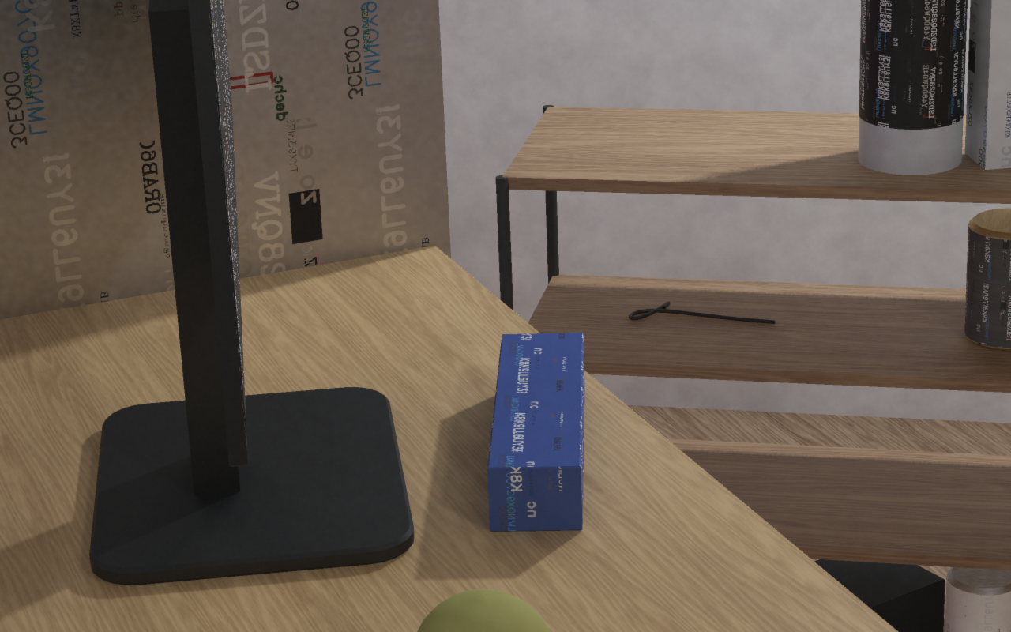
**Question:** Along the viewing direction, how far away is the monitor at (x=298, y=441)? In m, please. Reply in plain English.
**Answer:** Roughly 1.33 m from the viewpoint.

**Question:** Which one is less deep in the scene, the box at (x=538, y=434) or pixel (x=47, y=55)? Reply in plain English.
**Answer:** The box at (x=538, y=434) is in front.

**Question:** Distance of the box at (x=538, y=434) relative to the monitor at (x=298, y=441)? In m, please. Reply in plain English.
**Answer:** Straight line: 0.15 m.

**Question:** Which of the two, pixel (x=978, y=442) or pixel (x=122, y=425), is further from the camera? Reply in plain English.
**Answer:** That would be pixel (x=978, y=442).

